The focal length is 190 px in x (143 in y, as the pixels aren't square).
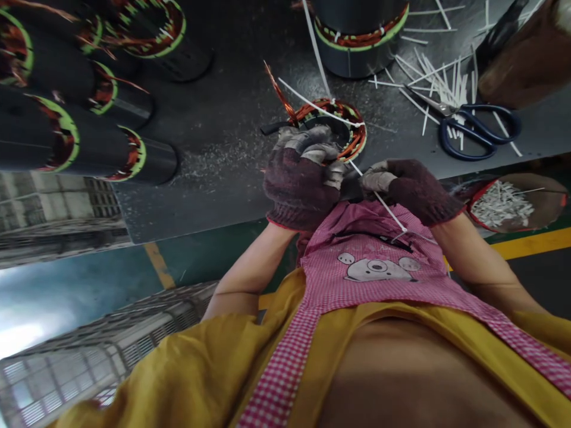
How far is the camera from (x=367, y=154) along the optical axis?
0.929 feet

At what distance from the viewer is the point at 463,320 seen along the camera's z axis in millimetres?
143

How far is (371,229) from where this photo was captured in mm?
432

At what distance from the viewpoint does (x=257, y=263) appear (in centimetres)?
28.3

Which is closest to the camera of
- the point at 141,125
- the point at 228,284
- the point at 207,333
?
the point at 207,333

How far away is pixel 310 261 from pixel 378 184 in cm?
22.8

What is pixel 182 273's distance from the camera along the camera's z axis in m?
1.614

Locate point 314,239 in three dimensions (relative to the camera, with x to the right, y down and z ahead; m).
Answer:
(0.079, 0.090, 0.486)

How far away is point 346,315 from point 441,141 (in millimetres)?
335

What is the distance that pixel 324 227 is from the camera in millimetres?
494

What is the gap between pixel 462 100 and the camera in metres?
0.220

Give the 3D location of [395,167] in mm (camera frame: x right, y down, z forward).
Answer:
(130, -74, 199)

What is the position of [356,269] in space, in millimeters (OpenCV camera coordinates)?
(127, 133, 314)

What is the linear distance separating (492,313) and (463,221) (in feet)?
0.421

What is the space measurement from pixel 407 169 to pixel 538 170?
0.906 m

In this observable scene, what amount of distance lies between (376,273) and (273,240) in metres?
0.197

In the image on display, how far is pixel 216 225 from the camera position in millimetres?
402

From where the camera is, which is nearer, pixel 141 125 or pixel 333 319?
pixel 333 319

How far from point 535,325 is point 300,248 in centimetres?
46.4

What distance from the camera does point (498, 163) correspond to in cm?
20.9

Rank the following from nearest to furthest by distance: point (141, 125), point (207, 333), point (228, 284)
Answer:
point (207, 333), point (228, 284), point (141, 125)

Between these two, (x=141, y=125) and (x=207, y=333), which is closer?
(x=207, y=333)
